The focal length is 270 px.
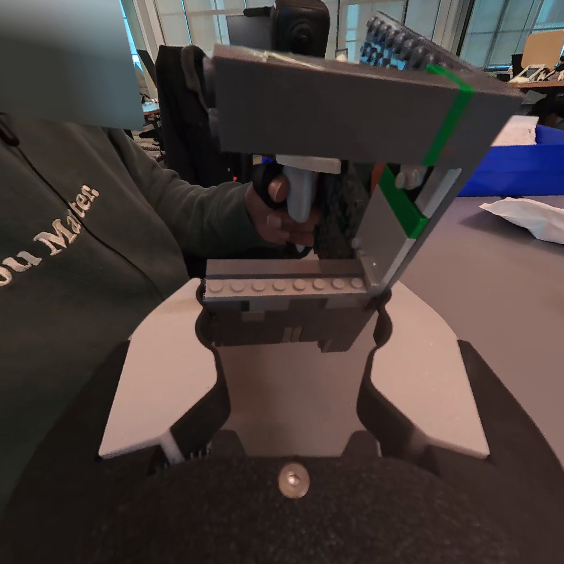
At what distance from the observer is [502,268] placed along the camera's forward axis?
36.4cm

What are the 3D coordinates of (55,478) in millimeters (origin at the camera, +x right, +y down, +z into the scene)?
(-45, 40, 54)

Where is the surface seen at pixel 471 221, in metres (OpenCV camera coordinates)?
(0.355, -0.110, 0.480)

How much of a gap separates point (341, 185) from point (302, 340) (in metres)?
0.09

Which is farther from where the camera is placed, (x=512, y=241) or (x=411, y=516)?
(x=512, y=241)

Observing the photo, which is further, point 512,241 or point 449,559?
point 512,241

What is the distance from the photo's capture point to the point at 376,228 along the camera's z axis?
0.10 metres

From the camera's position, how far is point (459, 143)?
0.07 metres

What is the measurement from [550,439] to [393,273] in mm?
226

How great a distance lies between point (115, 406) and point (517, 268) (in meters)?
0.48

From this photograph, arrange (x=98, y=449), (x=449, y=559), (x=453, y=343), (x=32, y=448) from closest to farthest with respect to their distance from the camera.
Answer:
(x=449, y=559), (x=98, y=449), (x=453, y=343), (x=32, y=448)

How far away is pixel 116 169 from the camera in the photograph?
0.933 feet

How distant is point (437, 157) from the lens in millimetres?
68

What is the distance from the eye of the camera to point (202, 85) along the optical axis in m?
1.30

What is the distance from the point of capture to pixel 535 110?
2776 mm

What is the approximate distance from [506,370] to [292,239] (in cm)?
24.0

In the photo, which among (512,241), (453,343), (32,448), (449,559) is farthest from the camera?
(512,241)

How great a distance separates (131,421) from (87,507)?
0.66 inches

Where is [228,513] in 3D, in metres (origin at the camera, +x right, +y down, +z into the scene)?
(-0.009, 0.040, 0.044)

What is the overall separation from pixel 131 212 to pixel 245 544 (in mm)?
289

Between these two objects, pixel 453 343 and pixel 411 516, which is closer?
pixel 411 516

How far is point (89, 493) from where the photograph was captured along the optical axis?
0.05 meters

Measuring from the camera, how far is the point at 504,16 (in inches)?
192.02
